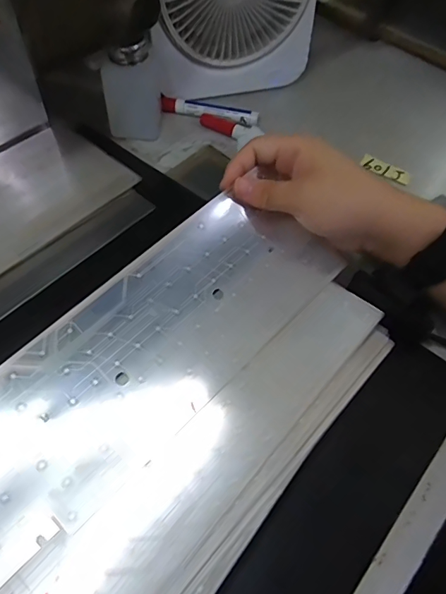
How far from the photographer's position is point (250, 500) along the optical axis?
27.6 centimetres

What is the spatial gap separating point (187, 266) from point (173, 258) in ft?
0.040

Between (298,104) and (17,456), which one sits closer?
(17,456)

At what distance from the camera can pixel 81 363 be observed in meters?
0.300

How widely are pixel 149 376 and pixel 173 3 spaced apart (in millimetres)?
407

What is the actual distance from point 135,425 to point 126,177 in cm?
26.1

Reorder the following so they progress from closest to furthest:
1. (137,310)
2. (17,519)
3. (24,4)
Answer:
(17,519), (137,310), (24,4)

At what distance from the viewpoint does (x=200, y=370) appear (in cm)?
31.3

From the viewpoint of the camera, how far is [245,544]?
0.265 metres

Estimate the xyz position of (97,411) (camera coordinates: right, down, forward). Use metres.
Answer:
(-0.084, 0.076, 0.292)

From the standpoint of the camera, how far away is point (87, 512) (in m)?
0.262

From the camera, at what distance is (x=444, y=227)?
12.43 inches

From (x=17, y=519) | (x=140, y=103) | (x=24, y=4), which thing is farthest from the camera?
(x=24, y=4)

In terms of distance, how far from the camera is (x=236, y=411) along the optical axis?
0.303 meters

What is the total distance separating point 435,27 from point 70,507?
2.468 feet

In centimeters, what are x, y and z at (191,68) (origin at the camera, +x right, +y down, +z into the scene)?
(-3.7, -26.6, 51.2)

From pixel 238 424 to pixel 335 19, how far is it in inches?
25.92

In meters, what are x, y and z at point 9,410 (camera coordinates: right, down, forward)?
(-0.138, 0.073, 0.283)

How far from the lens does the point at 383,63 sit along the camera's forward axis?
595mm

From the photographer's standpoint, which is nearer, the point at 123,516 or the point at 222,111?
the point at 123,516

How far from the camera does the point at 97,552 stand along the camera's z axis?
252 millimetres

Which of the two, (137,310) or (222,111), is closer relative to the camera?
(137,310)

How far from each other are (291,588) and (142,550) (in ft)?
0.318
